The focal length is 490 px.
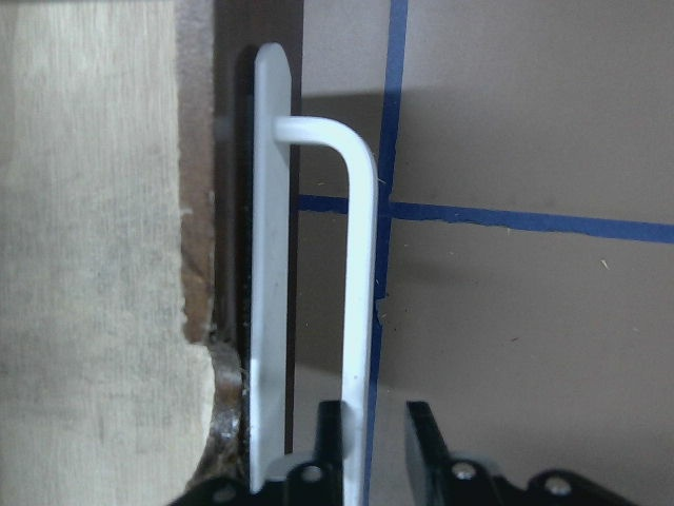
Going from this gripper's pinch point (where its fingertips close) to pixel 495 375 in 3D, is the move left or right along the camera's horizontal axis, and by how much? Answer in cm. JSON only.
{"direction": "right", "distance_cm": 7.8}

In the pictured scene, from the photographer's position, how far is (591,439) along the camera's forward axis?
273 mm

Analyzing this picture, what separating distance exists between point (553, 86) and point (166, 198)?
0.669 feet

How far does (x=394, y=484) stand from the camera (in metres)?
0.307

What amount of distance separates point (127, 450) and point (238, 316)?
121 mm

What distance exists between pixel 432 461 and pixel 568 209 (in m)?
0.188

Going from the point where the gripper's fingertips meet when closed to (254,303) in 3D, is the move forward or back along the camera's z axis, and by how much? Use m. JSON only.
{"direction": "back", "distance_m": 0.020}

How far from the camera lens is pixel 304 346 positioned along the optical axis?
12.33 inches

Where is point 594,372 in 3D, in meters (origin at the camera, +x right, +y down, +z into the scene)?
(0.139, 0.068, 0.269)

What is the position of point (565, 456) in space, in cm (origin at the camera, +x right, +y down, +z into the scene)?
(12.7, 11.9, 27.8)

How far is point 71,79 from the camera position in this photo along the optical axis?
0.193 meters

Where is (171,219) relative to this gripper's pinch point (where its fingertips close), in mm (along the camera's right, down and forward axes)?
(-79, -72, 32)

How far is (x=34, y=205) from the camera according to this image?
0.673 feet

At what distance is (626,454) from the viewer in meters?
0.269

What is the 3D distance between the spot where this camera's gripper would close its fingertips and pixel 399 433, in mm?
155

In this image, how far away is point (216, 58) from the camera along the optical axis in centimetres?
11.6

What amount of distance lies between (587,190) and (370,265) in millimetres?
175

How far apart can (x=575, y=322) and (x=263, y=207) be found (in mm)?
207

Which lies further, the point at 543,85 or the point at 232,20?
the point at 543,85

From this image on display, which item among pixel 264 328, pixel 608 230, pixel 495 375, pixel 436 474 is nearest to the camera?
pixel 436 474

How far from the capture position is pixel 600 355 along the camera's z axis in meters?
0.267

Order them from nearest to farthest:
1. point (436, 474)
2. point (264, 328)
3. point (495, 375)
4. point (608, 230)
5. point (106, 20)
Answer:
point (436, 474)
point (264, 328)
point (106, 20)
point (608, 230)
point (495, 375)

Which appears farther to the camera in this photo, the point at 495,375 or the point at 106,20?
the point at 495,375

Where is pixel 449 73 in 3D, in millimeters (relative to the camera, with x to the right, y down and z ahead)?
(59, -98, 271)

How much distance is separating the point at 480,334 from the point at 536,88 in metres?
0.140

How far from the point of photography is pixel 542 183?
0.869 feet

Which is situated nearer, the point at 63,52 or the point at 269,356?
the point at 269,356
